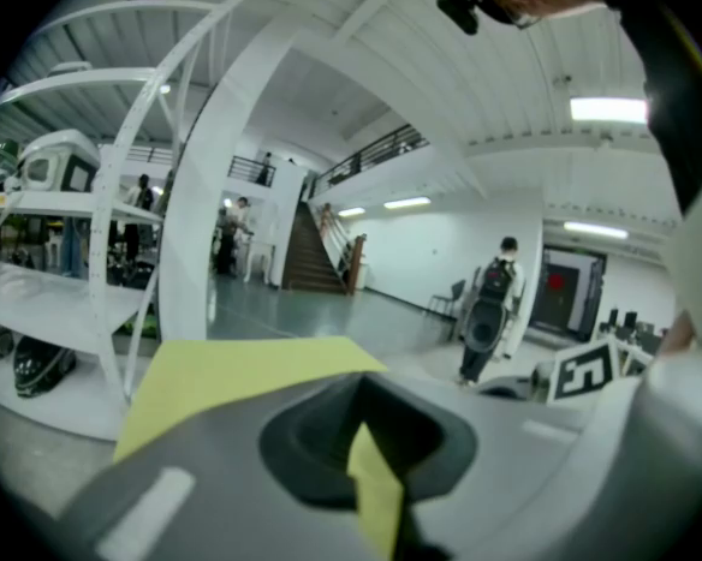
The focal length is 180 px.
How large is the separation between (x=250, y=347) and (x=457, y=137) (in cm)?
284.0

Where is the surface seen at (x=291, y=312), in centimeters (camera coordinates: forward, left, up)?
(198.1, 67.3, -36.5)

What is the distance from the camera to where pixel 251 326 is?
1.427 m

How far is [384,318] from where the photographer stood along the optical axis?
8.329 feet

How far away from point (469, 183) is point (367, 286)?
3378 mm

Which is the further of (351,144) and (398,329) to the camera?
(351,144)

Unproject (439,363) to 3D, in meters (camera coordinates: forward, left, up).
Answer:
(1.712, -0.940, -0.891)

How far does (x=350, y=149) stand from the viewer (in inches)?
238.07

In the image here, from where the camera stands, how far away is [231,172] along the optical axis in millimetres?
4529

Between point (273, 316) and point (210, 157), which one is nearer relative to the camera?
point (210, 157)

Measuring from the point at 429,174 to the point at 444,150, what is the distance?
90.1 centimetres

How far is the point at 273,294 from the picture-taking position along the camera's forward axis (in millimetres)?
2501

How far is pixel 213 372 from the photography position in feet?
1.085

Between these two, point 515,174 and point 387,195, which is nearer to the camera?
point 515,174

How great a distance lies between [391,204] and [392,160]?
45.48 inches

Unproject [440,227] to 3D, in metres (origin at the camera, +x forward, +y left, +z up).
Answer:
(3.381, -1.819, 1.089)

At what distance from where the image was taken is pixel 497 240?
2.518m

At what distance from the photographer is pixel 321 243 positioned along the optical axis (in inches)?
182.02

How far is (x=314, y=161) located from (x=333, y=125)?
1.478m

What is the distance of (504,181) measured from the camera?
7.234 feet

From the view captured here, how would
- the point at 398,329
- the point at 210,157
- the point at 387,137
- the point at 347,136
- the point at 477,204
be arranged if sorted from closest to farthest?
the point at 210,157, the point at 398,329, the point at 477,204, the point at 387,137, the point at 347,136

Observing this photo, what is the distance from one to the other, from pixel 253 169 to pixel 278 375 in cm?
669.9

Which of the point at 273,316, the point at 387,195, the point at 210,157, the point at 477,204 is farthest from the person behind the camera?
the point at 387,195
